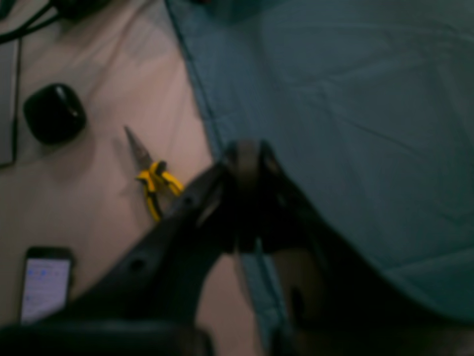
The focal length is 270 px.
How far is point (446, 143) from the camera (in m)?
0.326
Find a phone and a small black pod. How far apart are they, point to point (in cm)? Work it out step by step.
Phone: pixel (46, 282), depth ≈ 38.0 cm
Small black pod: pixel (55, 113), depth ≈ 37.5 cm
Offset across the image ≈ 24.1 cm
Depth offset = 38.0 − 37.5 = 0.5 cm
Straight-line distance = √(offset across the image² + depth offset²) = √(24.1² + 0.5²) = 24.1 cm
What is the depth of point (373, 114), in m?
0.345
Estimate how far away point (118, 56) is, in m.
0.413
